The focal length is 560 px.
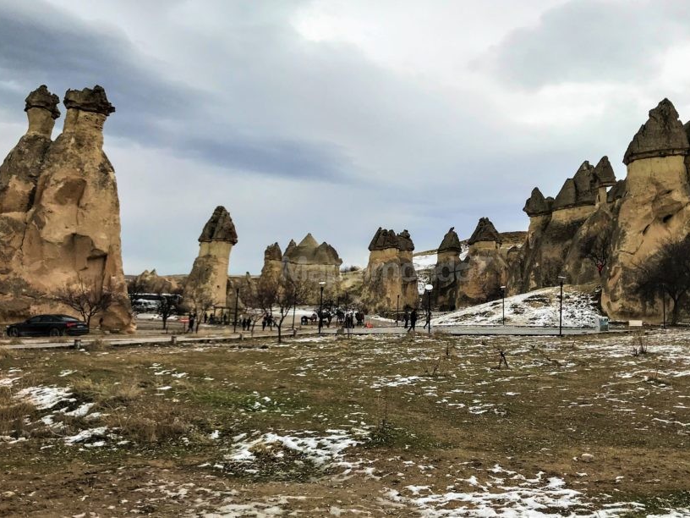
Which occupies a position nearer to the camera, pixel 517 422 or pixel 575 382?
pixel 517 422

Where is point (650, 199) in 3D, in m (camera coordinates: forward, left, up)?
(36.05, -20.34, 3.96)

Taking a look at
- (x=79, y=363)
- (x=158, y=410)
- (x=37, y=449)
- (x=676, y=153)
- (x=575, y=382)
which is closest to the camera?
(x=37, y=449)

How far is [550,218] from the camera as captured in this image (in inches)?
2327

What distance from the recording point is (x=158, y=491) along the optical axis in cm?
678

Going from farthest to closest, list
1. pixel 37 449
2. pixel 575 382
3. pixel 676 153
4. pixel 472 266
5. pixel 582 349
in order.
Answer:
pixel 472 266
pixel 676 153
pixel 582 349
pixel 575 382
pixel 37 449

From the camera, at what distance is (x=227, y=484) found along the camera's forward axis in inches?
276

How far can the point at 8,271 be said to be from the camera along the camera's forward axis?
29.4 metres

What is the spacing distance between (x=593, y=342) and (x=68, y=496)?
841 inches

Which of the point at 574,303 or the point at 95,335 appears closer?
the point at 95,335

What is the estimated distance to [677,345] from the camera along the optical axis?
19.6 m

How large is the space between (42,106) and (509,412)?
32.9 metres

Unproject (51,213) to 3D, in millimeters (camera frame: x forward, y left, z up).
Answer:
(30459, 15542, 2394)

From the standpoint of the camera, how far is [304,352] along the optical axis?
71.3ft

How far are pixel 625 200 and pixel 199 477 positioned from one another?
37154mm

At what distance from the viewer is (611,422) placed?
9.51m

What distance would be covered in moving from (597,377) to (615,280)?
25.3m

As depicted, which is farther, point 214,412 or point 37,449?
point 214,412

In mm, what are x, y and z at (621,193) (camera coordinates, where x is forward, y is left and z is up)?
(48979, -24963, 5896)

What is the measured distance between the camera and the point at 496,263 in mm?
62906

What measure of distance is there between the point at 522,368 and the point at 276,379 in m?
6.98

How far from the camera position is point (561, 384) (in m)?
13.1

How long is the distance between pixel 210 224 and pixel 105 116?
70.5 ft
